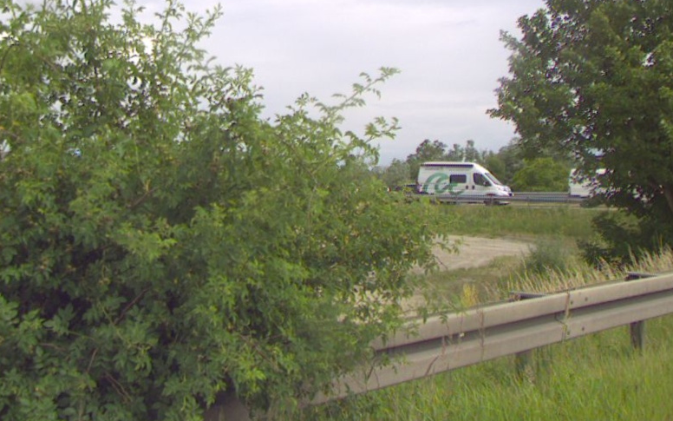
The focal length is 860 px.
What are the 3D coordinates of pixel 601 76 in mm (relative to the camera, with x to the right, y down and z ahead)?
(5959, -3010, 21795)

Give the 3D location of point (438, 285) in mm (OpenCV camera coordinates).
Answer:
(2680, 1981, 25263)

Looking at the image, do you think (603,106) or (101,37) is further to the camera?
(603,106)

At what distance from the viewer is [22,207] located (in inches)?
97.0

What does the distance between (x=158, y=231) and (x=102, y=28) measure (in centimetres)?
104

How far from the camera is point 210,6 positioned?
10.2 feet

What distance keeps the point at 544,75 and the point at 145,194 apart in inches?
801

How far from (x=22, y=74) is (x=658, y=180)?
22.4m

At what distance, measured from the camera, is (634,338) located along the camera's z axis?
329 inches

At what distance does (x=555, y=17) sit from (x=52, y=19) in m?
21.1

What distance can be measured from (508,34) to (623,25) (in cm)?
336

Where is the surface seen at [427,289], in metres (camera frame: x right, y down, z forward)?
(2.31, 2.03, 24.30)

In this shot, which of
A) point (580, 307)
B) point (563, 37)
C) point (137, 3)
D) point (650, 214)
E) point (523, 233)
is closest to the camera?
point (137, 3)

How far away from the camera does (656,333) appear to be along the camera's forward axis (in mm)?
8666

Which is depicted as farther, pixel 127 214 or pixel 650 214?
pixel 650 214

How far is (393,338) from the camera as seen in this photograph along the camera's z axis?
17.4 metres

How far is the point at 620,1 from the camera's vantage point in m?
22.8

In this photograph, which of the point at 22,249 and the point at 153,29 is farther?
the point at 153,29

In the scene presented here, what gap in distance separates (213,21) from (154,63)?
18.5 inches

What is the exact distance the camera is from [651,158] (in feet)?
77.5

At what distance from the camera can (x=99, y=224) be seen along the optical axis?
2.52m

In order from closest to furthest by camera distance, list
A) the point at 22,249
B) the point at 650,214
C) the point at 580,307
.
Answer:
the point at 22,249 → the point at 580,307 → the point at 650,214

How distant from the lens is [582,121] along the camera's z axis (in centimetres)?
2125
